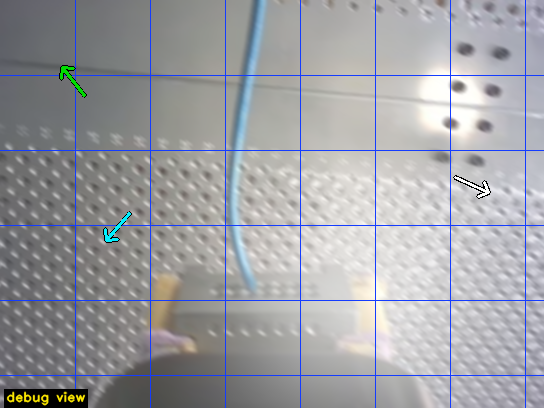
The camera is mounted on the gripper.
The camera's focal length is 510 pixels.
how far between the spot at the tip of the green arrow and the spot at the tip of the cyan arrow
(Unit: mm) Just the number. 158
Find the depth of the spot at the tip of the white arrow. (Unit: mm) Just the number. 479
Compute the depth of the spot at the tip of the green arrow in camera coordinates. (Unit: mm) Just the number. 435
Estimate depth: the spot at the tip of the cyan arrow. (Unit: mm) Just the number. 478
